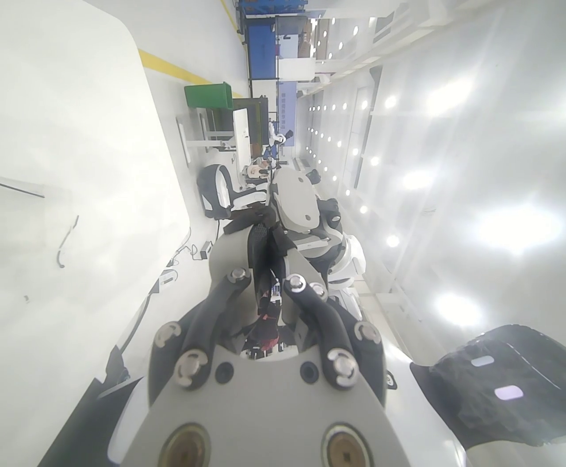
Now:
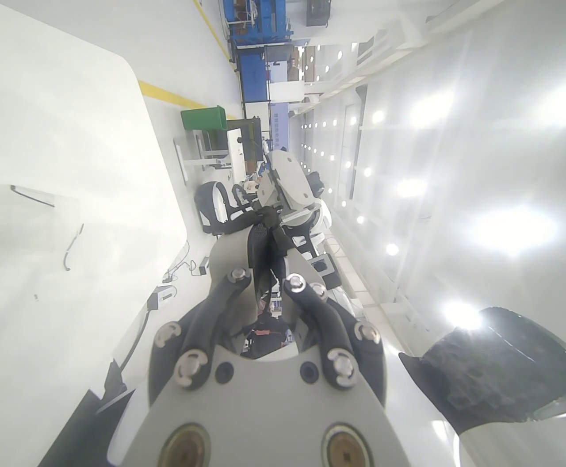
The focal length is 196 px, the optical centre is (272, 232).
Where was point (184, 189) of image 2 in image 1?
[187, 171]
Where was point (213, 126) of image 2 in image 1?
[218, 105]
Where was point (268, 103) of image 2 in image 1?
[276, 81]
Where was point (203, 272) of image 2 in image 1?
[204, 257]
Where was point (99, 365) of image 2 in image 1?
[99, 364]
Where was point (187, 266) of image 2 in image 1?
[188, 250]
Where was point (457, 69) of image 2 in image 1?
[481, 53]
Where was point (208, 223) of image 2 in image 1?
[210, 208]
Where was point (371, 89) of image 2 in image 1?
[386, 71]
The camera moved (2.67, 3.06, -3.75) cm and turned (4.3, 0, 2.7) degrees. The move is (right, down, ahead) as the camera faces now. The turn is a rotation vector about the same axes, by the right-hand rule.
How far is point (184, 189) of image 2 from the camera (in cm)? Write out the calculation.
In image 1: (187, 171)
Lens distortion: small
Corrected for the turn = (187, 171) rotated by (-4.3, 0, -2.7) degrees = (186, 191)
Disparity in x = 186 - 184 = 2 px, too small to triangulate
Depth by eye ≈ 225.9 cm
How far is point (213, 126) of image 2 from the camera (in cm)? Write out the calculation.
In image 1: (218, 105)
Lens distortion: small
Corrected for the turn = (218, 105) rotated by (-4.3, 0, -2.7) degrees = (215, 127)
Disparity in x = 215 - 213 = 2 px, too small to triangulate
Depth by eye ≈ 231.5 cm
